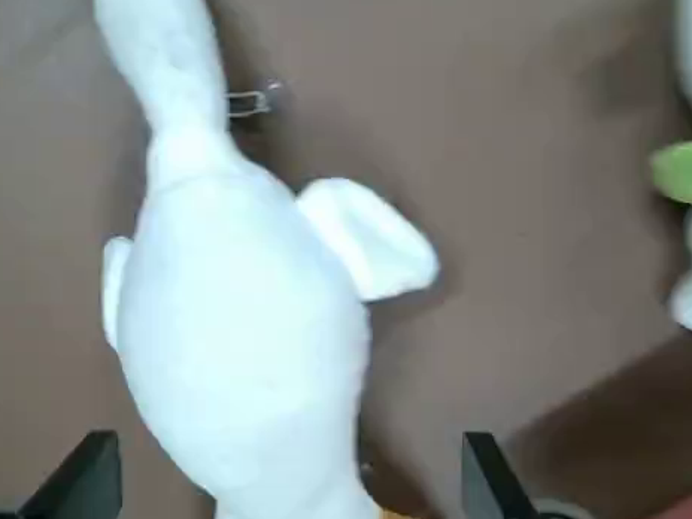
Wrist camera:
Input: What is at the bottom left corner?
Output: It is a dark gripper finger.
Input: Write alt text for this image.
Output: A white plush bird lies on a brown surface, viewed from above between two dark gripper fingers.
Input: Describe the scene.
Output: A white, bird-shaped soft toy with small side flaps like wings lies on a plain brownish surface, seen from above. Two dark gripper fingers show at the bottom, and parts of white and green objects enter at the right edge. The image is somewhat blurry, with a darker brown area at the lower right.
Input: So which is further, the point at (x=24, y=212) or the goose at (x=237, y=354)?
Output: Of the pair the point at (x=24, y=212) and the goose at (x=237, y=354), the one farther out is the point at (x=24, y=212).
